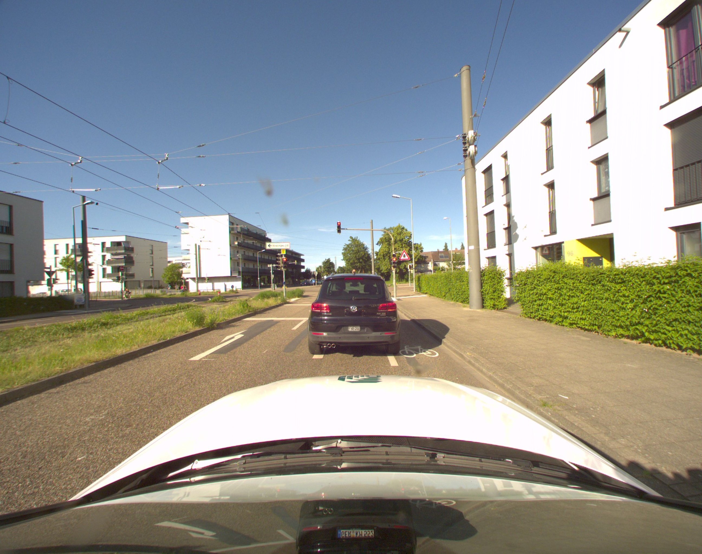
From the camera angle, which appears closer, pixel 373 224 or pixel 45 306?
pixel 45 306

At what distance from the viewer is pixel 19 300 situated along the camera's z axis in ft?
56.7

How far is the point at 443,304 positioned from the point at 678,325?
8894 mm

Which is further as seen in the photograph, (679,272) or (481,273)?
(481,273)

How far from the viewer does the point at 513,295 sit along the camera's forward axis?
27.9ft

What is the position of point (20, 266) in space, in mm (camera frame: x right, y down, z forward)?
(-26167, -721, 20481)

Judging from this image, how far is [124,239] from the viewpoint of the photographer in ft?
194

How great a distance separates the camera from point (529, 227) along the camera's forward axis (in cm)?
1308

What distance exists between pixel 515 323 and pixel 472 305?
3.46 meters

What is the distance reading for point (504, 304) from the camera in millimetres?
10332

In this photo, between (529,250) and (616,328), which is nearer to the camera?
(616,328)

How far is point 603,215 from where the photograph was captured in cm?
926

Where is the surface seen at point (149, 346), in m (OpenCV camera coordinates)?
(-4.53, 1.53, 5.75)

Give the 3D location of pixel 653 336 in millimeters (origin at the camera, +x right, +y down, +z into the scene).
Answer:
(5430, 1108, 4787)

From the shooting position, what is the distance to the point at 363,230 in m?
19.7

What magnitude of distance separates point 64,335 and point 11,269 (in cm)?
2065

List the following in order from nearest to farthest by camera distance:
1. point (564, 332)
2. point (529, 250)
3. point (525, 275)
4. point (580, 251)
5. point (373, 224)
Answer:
point (564, 332), point (525, 275), point (580, 251), point (529, 250), point (373, 224)

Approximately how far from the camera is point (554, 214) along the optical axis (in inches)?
465

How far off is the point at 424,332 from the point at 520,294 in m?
3.49

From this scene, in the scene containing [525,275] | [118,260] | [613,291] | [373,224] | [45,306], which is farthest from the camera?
[118,260]

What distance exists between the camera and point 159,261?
68.7m

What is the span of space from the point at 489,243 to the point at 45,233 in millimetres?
35571

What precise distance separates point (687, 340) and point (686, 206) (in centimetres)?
511
